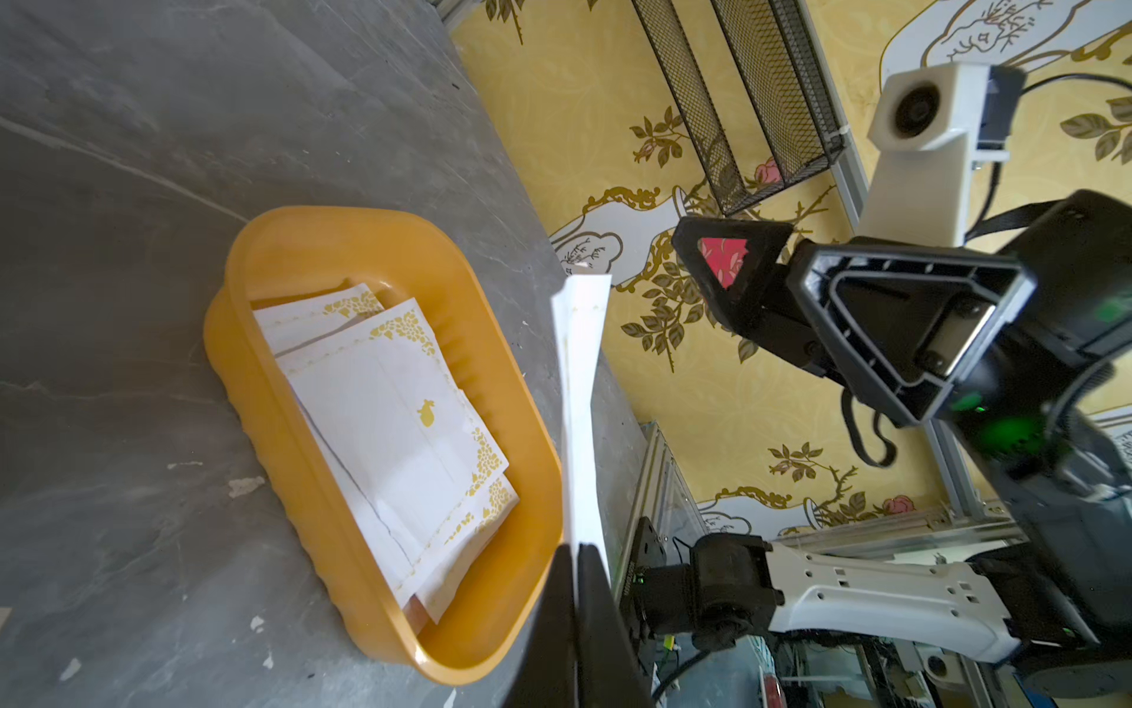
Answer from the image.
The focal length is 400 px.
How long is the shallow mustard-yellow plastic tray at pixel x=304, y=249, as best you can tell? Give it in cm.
approximately 23.7 cm
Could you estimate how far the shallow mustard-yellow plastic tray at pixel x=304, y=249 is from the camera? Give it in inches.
approximately 8.4 in
